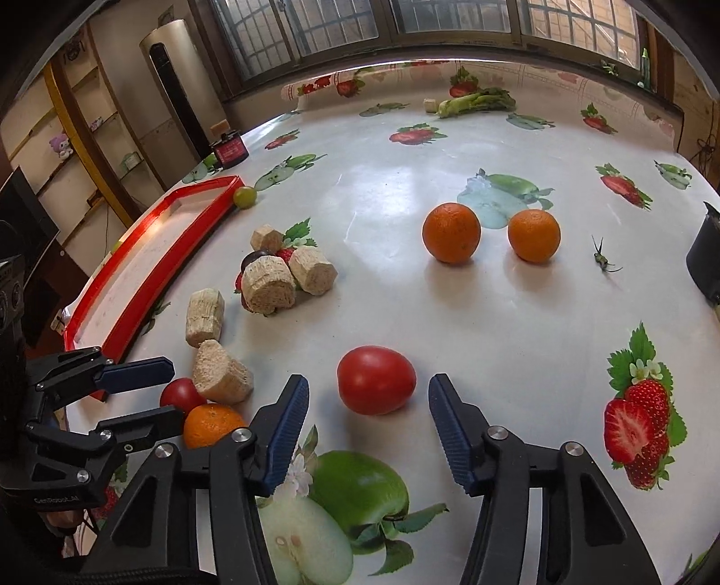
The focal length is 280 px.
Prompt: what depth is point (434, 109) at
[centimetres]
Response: roughly 35.2 centimeters

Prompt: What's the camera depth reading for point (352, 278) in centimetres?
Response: roughly 17.8 centimeters

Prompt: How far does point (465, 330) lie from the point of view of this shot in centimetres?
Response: roughly 13.9 centimeters

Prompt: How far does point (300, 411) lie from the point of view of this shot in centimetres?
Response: roughly 10.8 centimeters

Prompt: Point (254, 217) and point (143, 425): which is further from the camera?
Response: point (254, 217)

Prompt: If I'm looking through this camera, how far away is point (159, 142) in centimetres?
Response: roughly 138.8 centimeters

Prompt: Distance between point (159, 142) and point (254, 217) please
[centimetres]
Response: roughly 221.8 centimeters

